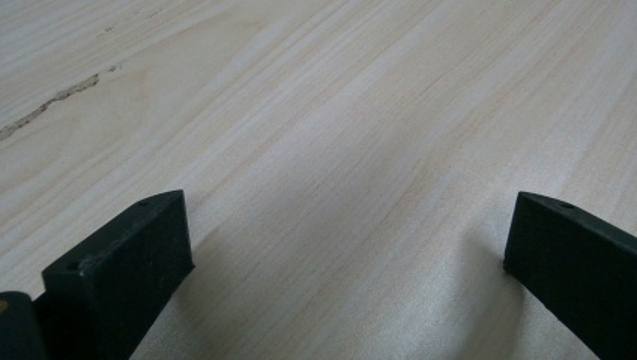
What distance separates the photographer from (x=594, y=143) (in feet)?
0.381

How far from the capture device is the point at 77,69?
13.2cm

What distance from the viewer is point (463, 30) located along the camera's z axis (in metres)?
0.143

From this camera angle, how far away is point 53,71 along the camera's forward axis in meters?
0.132

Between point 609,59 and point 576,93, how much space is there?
2.7 centimetres

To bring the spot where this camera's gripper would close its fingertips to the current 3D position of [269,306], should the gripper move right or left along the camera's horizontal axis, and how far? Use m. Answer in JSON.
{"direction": "left", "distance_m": 0.023}

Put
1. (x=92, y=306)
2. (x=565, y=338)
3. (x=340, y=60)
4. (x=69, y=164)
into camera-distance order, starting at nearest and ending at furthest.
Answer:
(x=92, y=306) → (x=565, y=338) → (x=69, y=164) → (x=340, y=60)

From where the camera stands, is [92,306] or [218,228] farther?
[218,228]

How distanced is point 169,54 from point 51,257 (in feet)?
0.286

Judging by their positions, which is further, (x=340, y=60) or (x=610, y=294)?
(x=340, y=60)

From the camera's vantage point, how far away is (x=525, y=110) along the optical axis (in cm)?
12.3

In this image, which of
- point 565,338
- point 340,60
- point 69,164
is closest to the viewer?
point 565,338

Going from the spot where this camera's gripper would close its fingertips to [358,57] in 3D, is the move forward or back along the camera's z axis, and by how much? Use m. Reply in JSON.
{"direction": "forward", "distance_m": 0.022}

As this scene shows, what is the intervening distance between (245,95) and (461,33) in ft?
0.319

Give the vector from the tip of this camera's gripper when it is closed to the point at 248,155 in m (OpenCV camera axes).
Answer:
(-0.034, -0.016, 0.001)

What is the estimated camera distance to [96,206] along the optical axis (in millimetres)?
106

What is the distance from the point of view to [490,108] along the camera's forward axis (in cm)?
12.3

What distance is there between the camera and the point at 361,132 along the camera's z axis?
11.8 centimetres

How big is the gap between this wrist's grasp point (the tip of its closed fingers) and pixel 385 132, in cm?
2.9

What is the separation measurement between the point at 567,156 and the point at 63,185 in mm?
174

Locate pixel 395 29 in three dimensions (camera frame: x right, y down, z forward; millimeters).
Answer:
(34, -67, 143)

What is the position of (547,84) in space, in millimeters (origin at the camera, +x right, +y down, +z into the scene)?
(91, -38, 129)

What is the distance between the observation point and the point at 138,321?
0.214 feet

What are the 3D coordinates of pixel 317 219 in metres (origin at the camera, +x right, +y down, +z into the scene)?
(0.000, 0.013, 0.104)

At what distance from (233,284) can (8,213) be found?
0.078 meters

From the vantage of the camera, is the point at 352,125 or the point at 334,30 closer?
the point at 352,125

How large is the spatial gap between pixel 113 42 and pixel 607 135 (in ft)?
0.655
